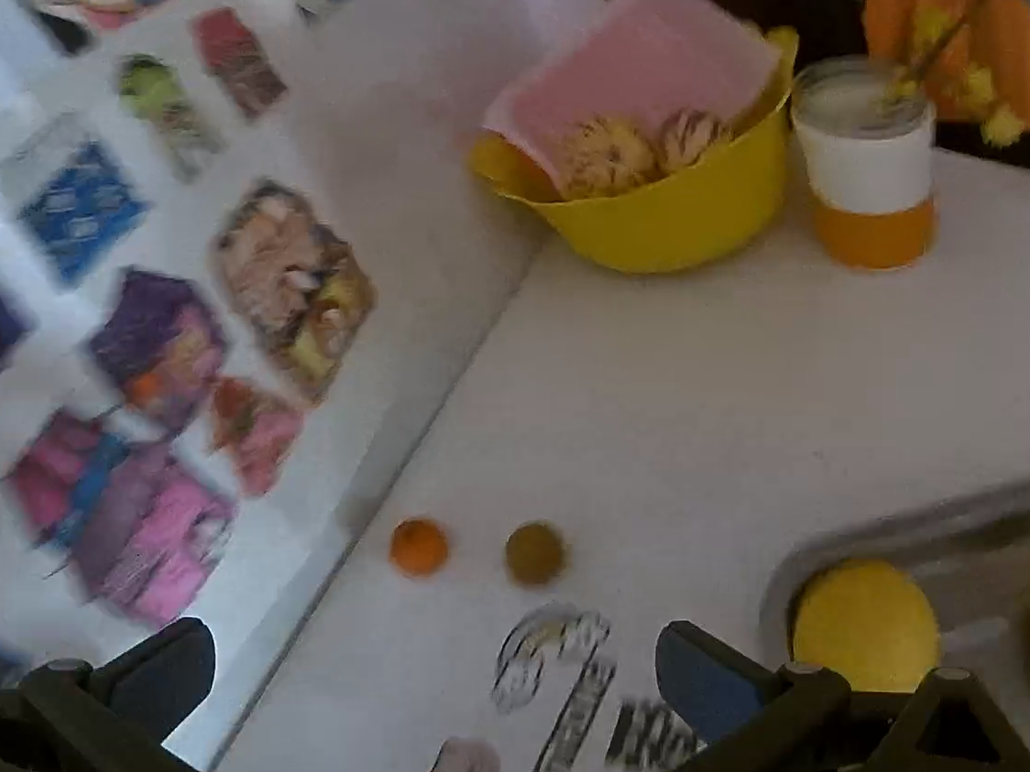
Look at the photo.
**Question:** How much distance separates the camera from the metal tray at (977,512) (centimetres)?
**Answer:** 21.4 cm

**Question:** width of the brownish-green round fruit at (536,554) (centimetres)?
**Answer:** 2.9 cm

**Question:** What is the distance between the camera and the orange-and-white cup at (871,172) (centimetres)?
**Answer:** 27.6 cm

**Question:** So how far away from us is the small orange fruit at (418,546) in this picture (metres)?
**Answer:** 0.343 m

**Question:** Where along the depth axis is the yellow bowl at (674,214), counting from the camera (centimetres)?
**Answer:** 33.2 cm

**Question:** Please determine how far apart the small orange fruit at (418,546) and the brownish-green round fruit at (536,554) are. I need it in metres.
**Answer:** 0.065 m

